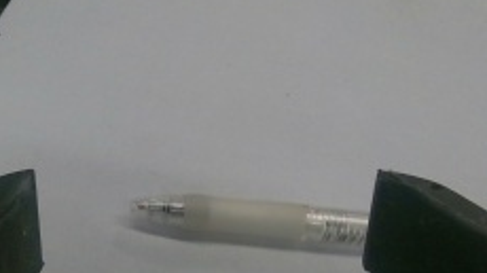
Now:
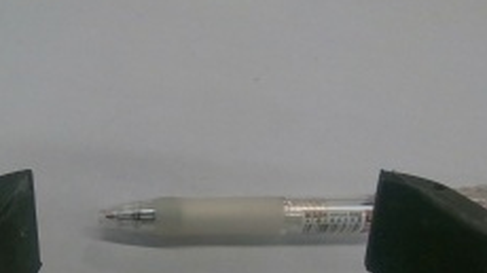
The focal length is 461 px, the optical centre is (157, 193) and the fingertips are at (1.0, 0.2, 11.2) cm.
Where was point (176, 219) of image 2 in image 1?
[204, 215]
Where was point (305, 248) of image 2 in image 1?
[324, 255]
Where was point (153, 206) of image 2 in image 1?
[183, 201]
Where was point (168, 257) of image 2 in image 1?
[193, 250]
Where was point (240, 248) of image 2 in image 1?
[261, 250]
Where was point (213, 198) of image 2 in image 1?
[240, 200]
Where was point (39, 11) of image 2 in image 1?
[85, 14]
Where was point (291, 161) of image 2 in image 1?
[314, 174]
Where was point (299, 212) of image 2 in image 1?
[320, 221]
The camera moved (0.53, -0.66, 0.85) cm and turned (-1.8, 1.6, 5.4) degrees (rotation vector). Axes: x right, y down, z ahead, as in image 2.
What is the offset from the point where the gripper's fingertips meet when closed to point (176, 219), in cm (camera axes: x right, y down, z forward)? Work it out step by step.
Same point in image 1: (204, 215)
Lens distortion: small
With the camera's turn undone = (204, 215) rotated by (1.8, -1.6, -5.4) degrees = (192, 197)
Parallax in y = 197 - 219 = -22 px
Pixels from centre = 197 - 193 = 4 px
Depth = (focal length * move down - pixels from centre * move ahead) / parallax = (461 * (-0.66) - 4 * 0.85) / (-22) = (-304.26 - 3.4) / (-22) = -307.66 / (-22) = 14.0 cm
Right of the camera = (x - centre x) * depth / focal length = (176 - 157) * 14.0 / 461 = 0.6 cm
Down from the camera = (y - centre y) * depth / focal length = (219 - 193) * 14.0 / 461 = 0.8 cm
From the fingertips = (right, down, depth) - fingertips = (0.6, 0.8, 14.0) - (1.0, 0.2, 11.2) = (-0.4, 0.6, 2.8) cm
If I closed now, would that point be between the fingertips? no
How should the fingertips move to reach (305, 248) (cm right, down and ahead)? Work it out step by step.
Same point in image 1: (324, 255)
Lens distortion: small
With the camera's turn undone = (324, 255) rotated by (1.8, -1.6, -5.4) degrees = (313, 225)
Parallax in y = 225 - 248 = -23 px
Pixels from centre = 225 - 193 = 32 px
Depth = (focal length * move down - pixels from centre * move ahead) / parallax = (461 * (-0.66) - 32 * 0.85) / (-23) = (-304.26 - 27.2) / (-23) = -331.46 / (-23) = 14.4 cm
Right of the camera = (x - centre x) * depth / focal length = (305 - 157) * 14.4 / 461 = 4.6 cm
Down from the camera = (y - centre y) * depth / focal length = (248 - 193) * 14.4 / 461 = 1.7 cm
From the fingertips = (right, down, depth) - fingertips = (4.6, 1.7, 14.4) - (1.0, 0.2, 11.2) = (3.6, 1.5, 3.2) cm
If I closed now, would that point be between the fingertips? no
